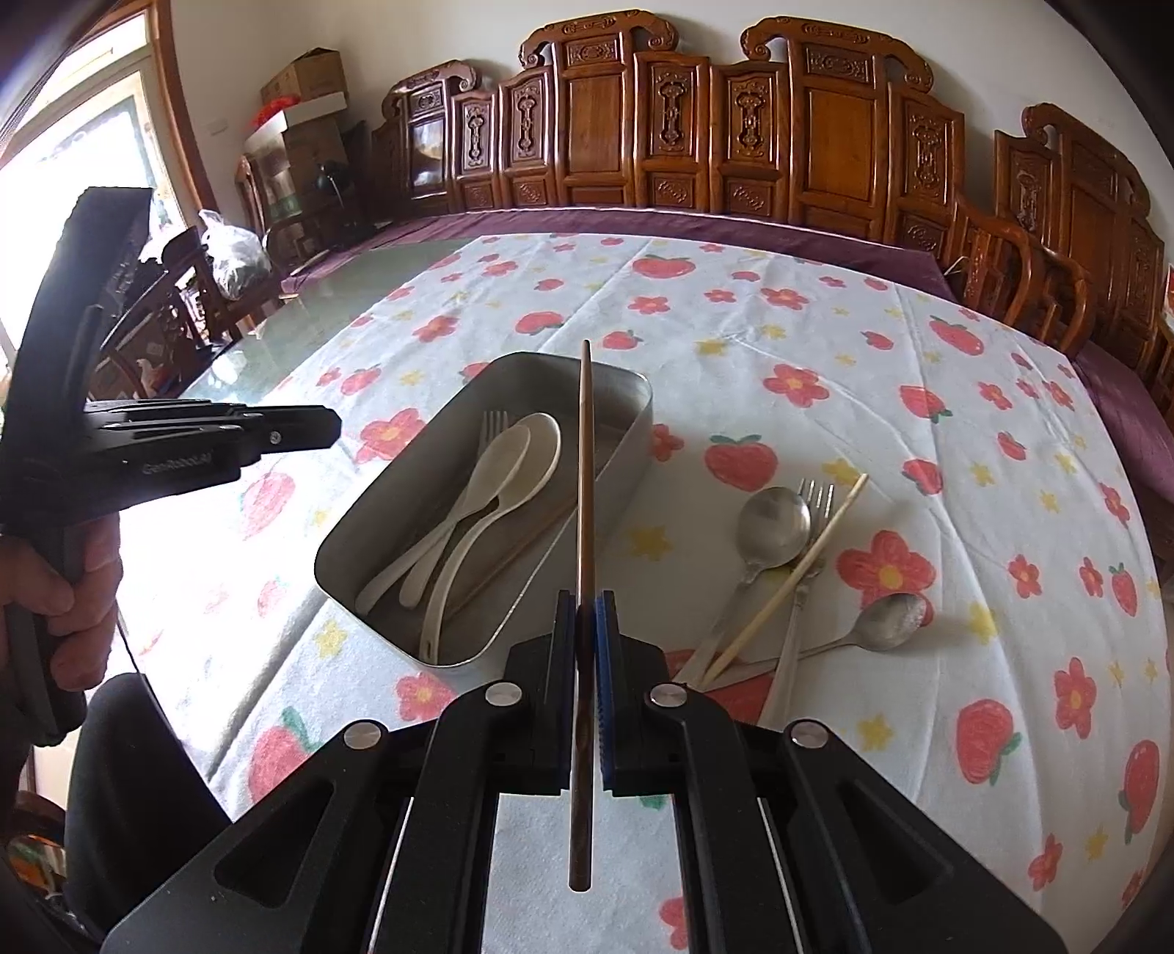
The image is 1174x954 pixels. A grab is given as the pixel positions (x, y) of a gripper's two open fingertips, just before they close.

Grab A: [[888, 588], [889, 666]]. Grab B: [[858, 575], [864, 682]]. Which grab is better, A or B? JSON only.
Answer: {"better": "A", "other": "slips"}

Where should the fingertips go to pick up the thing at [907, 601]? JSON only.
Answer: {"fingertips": [[883, 575], [896, 680]]}

